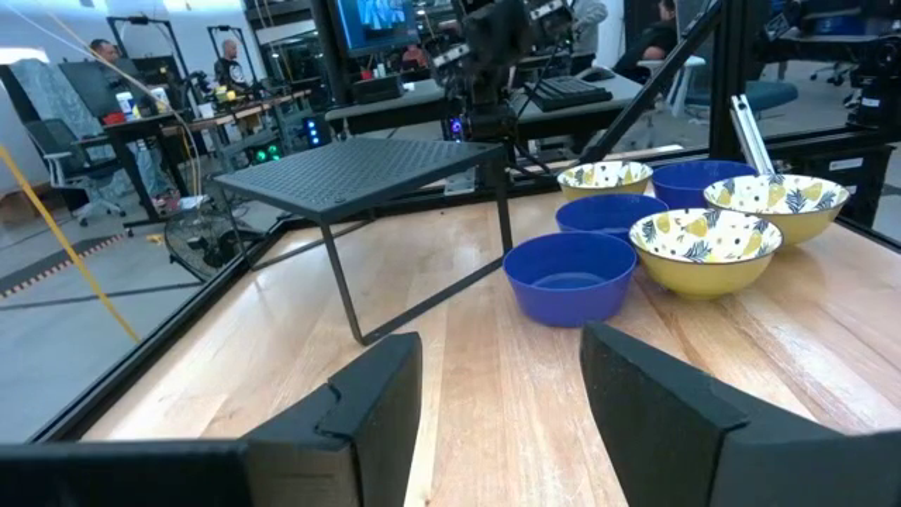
In the left-right direction, the bowls at (x=570, y=276) is displaced from the claw by 10.8 cm to the right.
Relative to the camera, the bowls at (x=570, y=276) sits at a depth of 46.8 cm.
